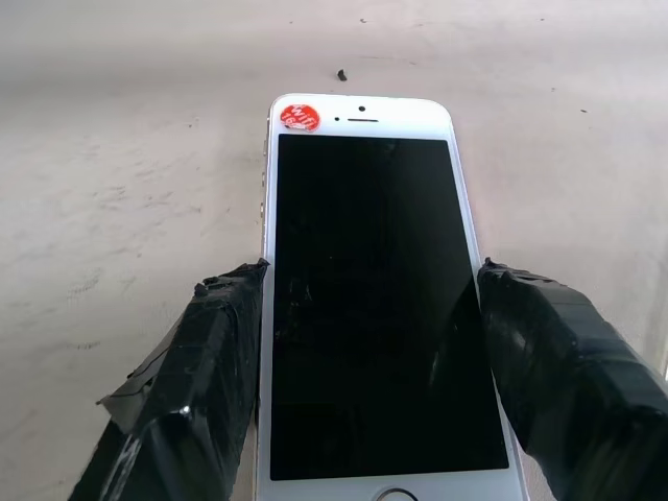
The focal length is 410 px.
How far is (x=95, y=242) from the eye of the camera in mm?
106

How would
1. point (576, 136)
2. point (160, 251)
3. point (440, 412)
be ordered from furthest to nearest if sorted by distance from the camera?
point (576, 136)
point (160, 251)
point (440, 412)

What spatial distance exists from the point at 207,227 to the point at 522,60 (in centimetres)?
13.0

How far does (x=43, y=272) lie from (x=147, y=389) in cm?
6.7

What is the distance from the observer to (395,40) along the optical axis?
152mm

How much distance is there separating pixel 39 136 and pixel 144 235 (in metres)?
0.048

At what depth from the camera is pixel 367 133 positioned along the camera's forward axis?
11.7cm

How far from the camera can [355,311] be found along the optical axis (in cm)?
9.1

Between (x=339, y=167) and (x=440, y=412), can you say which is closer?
(x=440, y=412)

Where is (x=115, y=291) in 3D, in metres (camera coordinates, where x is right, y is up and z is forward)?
(-0.052, -0.010, 0.101)

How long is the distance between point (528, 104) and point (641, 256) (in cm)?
6.1

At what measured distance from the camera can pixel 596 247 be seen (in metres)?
0.117

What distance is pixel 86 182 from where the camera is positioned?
0.114 meters

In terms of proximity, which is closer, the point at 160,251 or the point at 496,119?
the point at 160,251

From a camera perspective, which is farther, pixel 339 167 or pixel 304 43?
pixel 304 43

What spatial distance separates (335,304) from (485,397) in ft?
0.119

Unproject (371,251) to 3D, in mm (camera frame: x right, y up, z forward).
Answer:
(10, 0, 98)

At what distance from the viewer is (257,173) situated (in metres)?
0.120

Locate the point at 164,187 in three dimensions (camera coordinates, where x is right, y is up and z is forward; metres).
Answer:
(-0.046, 0.018, 0.115)

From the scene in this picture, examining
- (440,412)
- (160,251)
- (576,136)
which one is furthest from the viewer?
(576,136)

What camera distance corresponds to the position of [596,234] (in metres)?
0.119

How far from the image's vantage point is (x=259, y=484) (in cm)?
7.7

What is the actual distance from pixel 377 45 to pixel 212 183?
8.3 cm
